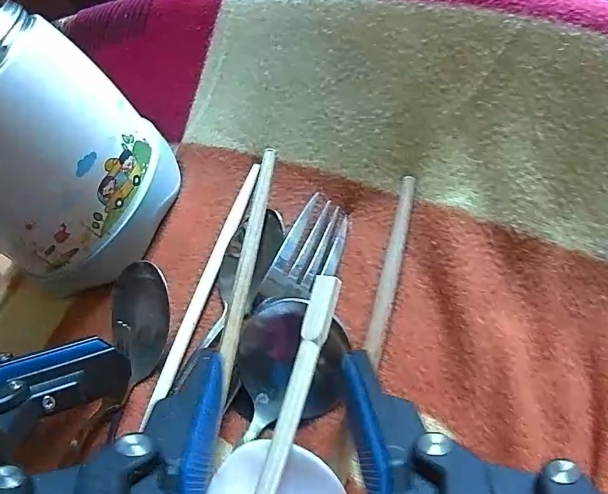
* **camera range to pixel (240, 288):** 155 mm
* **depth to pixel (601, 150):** 125 mm
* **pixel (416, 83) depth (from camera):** 163 mm
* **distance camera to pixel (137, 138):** 190 mm
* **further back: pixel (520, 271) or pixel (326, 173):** pixel (326, 173)
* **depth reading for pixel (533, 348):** 127 mm
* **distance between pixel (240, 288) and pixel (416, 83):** 106 mm
